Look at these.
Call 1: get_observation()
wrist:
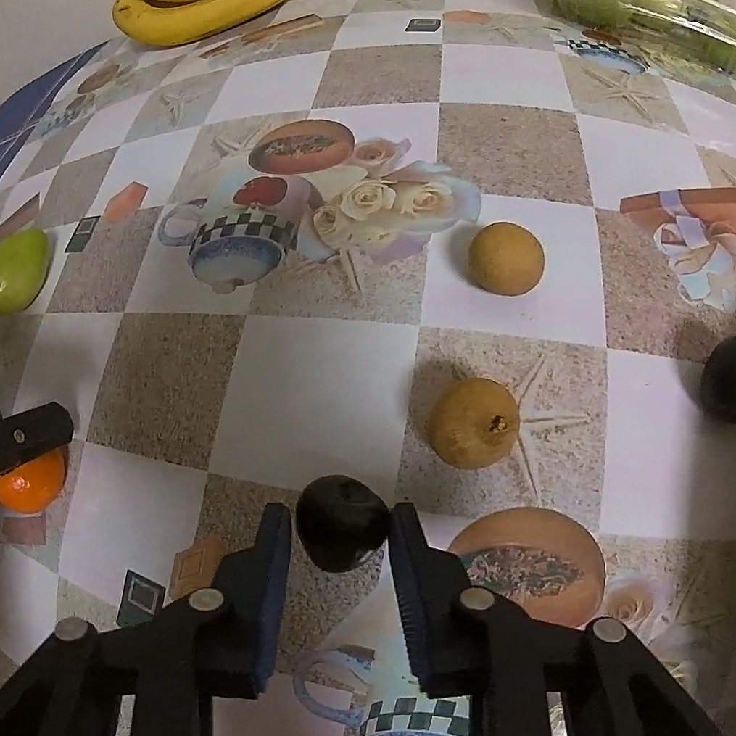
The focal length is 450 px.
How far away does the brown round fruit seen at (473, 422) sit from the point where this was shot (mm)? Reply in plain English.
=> Estimated at 114 mm.
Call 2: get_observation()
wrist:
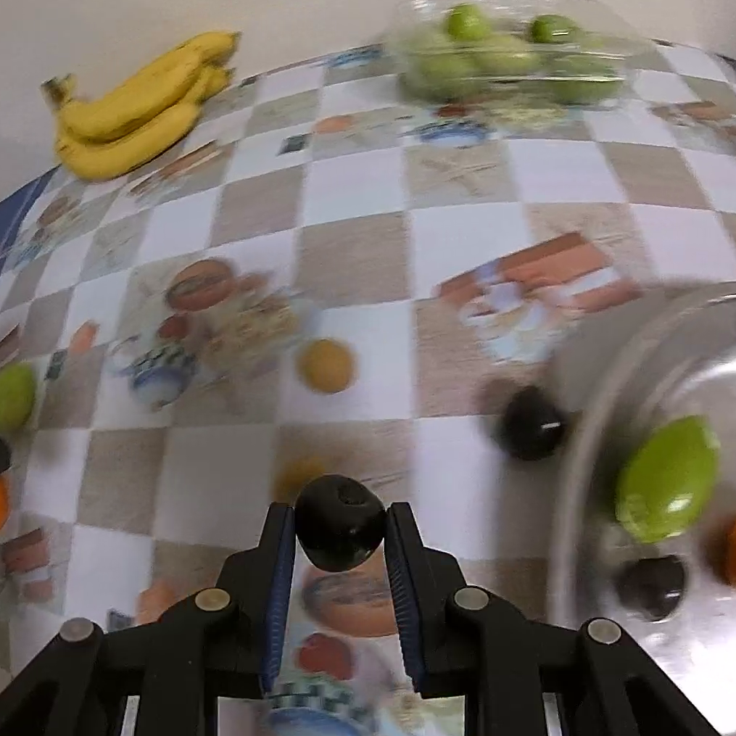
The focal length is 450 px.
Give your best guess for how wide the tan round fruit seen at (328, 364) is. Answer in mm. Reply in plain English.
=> My estimate is 29 mm.
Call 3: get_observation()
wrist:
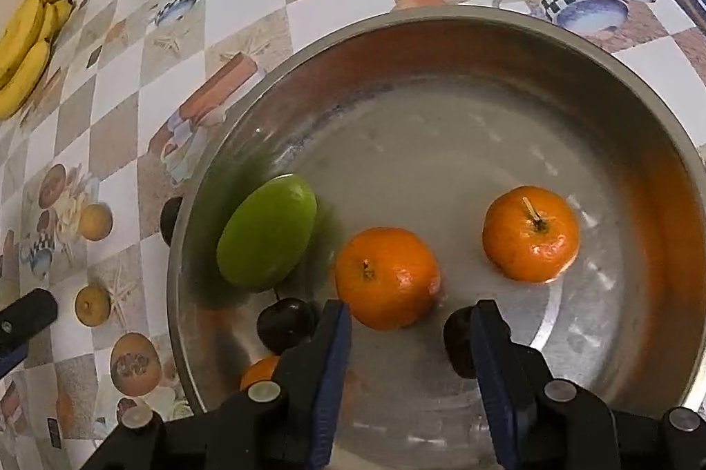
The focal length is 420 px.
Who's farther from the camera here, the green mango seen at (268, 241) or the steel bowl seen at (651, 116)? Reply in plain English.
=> I'd go with the green mango.
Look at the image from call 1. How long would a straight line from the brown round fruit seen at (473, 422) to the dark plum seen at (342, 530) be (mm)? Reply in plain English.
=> Just about 45 mm.
